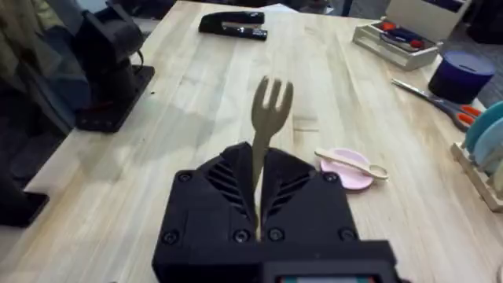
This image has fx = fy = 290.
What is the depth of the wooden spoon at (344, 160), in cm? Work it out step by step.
Real size ≈ 11.1 cm
Edges: (315, 151), (388, 175)
Size in the image = sqrt((388 - 315)^2 + (175 - 151)^2) = 77 px
Distance from the camera = focal length * real size / size in the image = 290 * 11.1 / 77 = 41.8 cm
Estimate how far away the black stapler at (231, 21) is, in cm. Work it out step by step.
Real size ≈ 14.4 cm
Edges: (202, 18), (257, 25)
Size in the image = sqrt((257 - 202)^2 + (25 - 18)^2) = 55 px
Distance from the camera = focal length * real size / size in the image = 290 * 14.4 / 55 = 75.9 cm
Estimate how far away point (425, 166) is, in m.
0.459
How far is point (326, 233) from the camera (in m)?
0.122
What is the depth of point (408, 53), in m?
0.670
